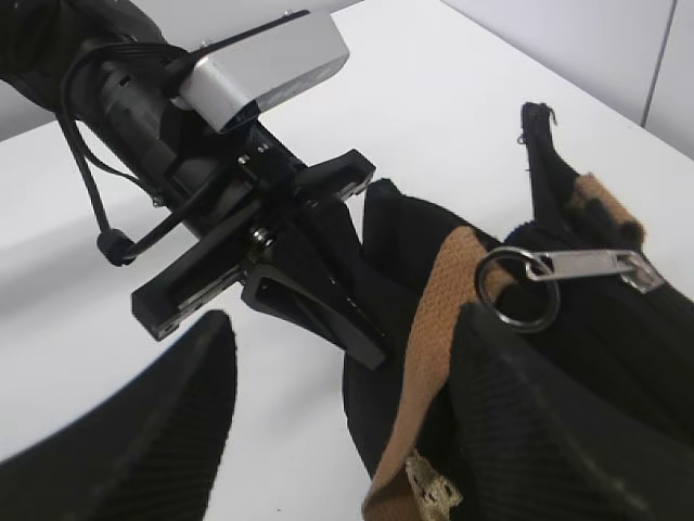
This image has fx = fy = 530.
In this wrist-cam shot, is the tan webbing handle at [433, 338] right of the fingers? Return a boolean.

true

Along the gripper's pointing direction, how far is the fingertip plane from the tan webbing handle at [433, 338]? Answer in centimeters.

5.1 cm

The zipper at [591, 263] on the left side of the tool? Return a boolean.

false

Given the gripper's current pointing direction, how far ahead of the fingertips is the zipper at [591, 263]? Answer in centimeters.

2.7 cm

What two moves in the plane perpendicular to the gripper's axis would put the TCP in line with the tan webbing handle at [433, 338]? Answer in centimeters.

right by 3.1 cm, down by 3.2 cm

